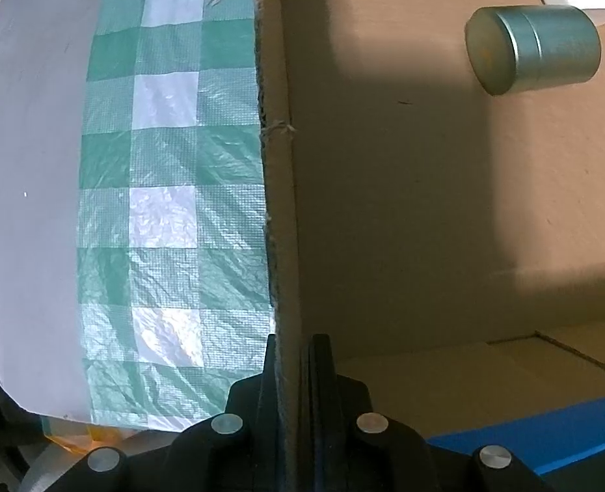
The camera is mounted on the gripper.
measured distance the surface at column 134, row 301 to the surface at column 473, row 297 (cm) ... 16.4
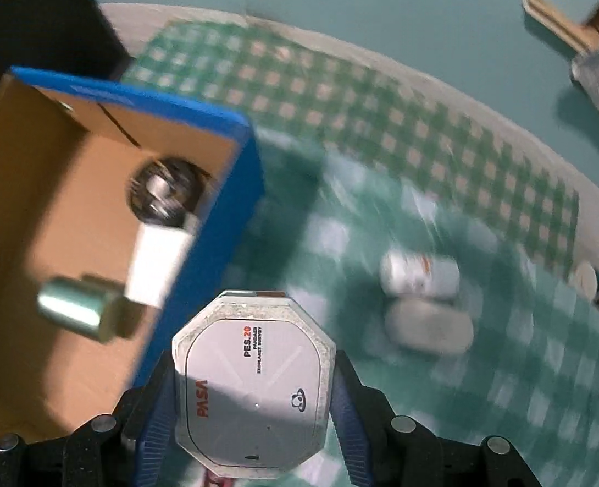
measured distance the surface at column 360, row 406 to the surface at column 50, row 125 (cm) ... 33.4
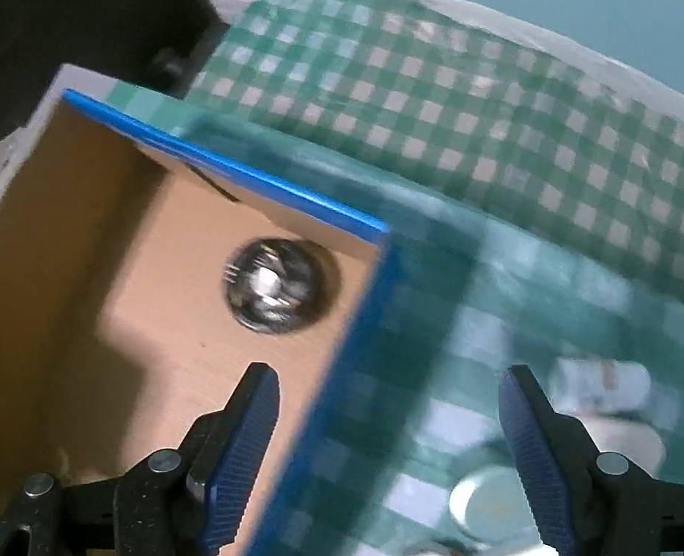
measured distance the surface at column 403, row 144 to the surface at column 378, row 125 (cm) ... 5.1
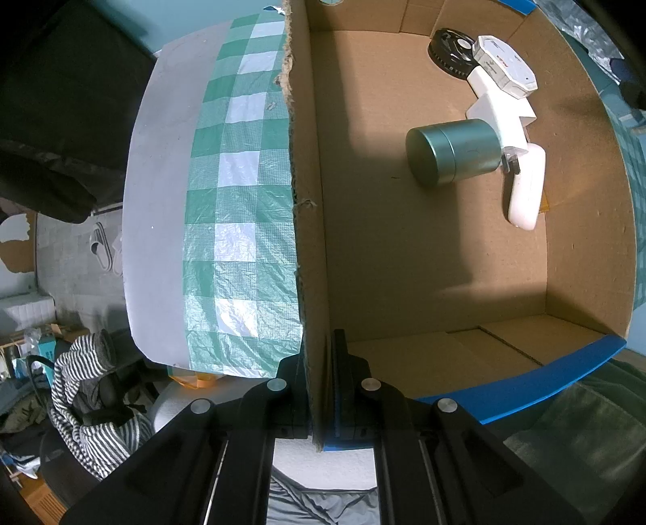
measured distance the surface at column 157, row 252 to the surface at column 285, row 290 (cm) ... 12.1
